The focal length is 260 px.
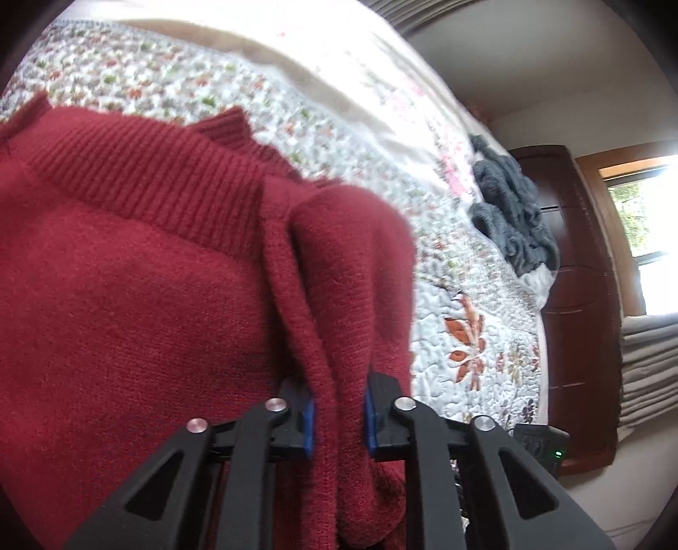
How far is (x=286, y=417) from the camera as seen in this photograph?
0.07m

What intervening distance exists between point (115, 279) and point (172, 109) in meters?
0.14

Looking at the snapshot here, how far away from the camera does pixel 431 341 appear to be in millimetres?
310

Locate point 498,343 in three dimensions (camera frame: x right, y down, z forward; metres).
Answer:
(0.329, 0.115, 0.459)

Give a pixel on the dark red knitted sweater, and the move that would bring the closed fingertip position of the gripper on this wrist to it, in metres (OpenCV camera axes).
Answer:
(178,270), offset (-0.079, -0.043, -0.019)

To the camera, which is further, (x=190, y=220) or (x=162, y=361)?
(x=190, y=220)

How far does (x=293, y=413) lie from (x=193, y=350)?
0.06 meters

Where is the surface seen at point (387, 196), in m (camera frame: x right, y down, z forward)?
(0.060, -0.116, 0.310)

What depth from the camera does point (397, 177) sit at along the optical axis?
336 mm

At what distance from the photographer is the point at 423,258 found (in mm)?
332

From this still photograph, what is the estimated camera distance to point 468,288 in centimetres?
38.8

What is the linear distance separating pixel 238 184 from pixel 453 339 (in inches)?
12.21

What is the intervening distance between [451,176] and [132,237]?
56.1 centimetres

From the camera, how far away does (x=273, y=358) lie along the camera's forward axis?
13.0 cm

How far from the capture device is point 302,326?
4.15 inches

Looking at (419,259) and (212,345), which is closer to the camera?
(212,345)

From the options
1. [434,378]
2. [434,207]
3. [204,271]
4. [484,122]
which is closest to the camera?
[204,271]

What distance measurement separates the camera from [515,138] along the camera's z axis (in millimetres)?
1222
